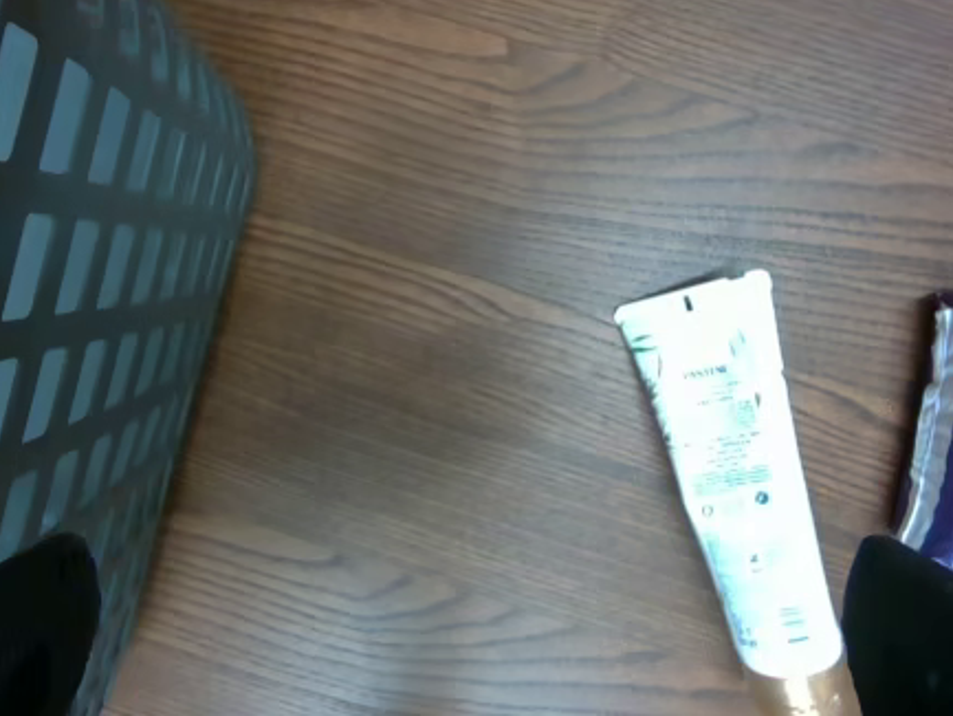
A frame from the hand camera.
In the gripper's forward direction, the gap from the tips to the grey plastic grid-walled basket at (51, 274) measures 96 millimeters.
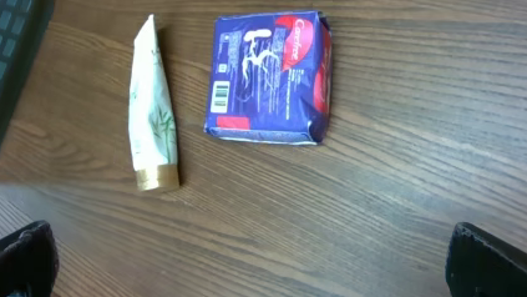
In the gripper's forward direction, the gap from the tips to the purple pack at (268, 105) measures 281 millimeters.
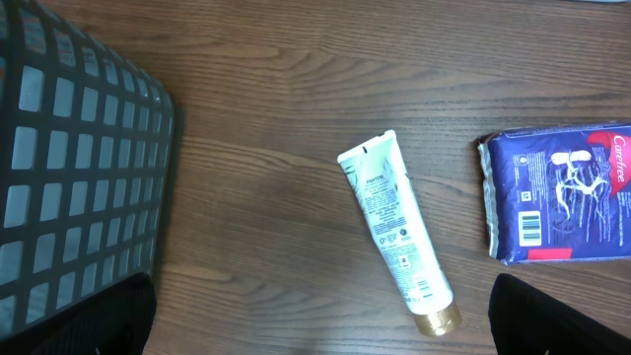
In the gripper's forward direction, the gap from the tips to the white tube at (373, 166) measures 246 millimeters.
